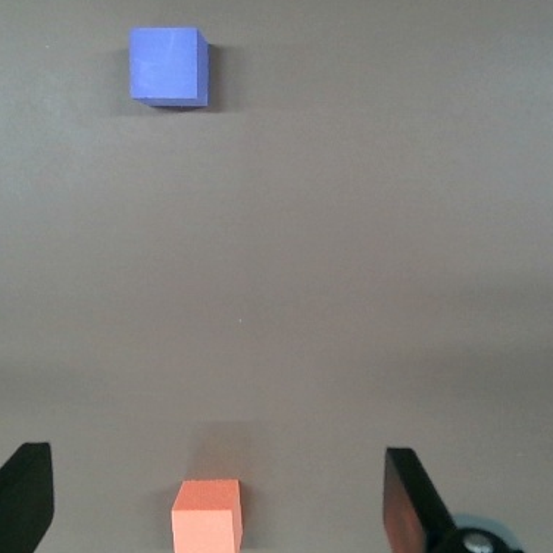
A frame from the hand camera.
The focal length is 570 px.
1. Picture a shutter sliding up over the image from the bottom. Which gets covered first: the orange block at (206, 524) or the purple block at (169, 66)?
the orange block
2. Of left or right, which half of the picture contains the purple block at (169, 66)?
left
